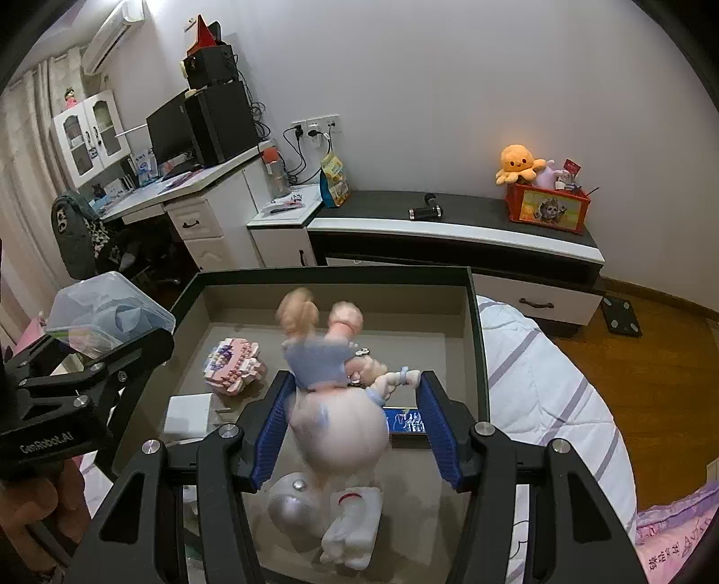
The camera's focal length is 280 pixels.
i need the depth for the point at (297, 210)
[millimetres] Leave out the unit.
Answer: 1110
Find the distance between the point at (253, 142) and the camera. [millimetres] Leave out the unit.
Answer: 1087
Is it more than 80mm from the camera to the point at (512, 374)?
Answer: yes
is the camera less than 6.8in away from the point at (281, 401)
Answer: yes
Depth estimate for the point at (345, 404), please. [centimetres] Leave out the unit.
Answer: 9.1
